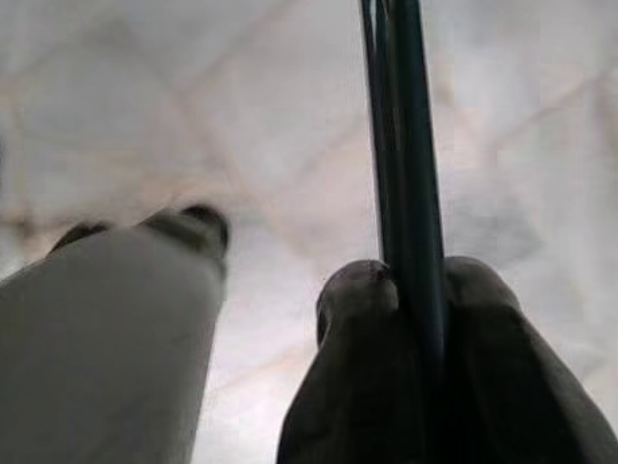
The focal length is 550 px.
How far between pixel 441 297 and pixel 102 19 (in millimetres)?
600

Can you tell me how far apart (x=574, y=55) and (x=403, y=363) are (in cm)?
67.9

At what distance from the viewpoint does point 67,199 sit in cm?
59.7

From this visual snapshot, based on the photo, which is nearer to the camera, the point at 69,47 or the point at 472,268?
the point at 472,268

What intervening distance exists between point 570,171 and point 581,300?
0.165 meters

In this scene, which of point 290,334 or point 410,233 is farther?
point 290,334

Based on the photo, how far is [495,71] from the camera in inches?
24.51

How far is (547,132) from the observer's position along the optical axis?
63.8 centimetres

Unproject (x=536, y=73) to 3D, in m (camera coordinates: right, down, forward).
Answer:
(0.266, -0.185, 0.628)

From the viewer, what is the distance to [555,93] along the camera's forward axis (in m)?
0.633

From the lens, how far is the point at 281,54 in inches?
23.49

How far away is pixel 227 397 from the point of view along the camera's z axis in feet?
2.087

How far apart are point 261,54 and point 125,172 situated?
0.196m

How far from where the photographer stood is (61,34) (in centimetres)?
57.4

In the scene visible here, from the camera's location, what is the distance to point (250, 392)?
63.8 cm

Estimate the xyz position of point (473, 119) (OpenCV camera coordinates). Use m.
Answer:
(0.191, -0.131, 0.626)

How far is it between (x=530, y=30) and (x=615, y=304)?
36.1cm

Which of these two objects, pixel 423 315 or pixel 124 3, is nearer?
pixel 423 315

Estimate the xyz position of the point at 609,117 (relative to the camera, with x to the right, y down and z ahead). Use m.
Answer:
(0.364, -0.138, 0.646)

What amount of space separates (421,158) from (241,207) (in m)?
0.542

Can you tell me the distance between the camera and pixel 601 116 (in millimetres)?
644
